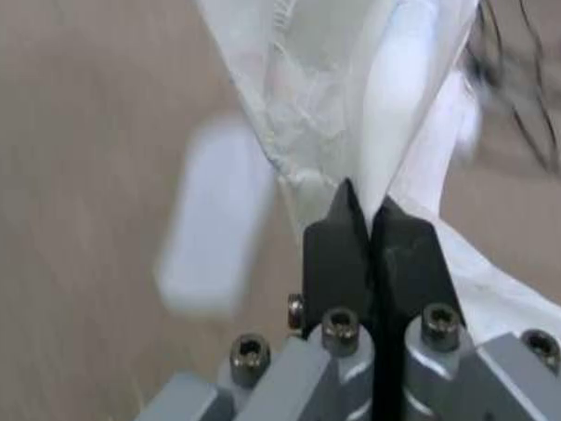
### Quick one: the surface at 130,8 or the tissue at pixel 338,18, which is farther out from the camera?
The surface at 130,8

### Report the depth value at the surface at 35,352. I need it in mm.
397 mm

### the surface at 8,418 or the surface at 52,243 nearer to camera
The surface at 8,418

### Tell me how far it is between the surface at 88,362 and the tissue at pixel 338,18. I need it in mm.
341 mm

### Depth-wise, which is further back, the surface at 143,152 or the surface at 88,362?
The surface at 143,152

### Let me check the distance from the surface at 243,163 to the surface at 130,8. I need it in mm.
415 mm

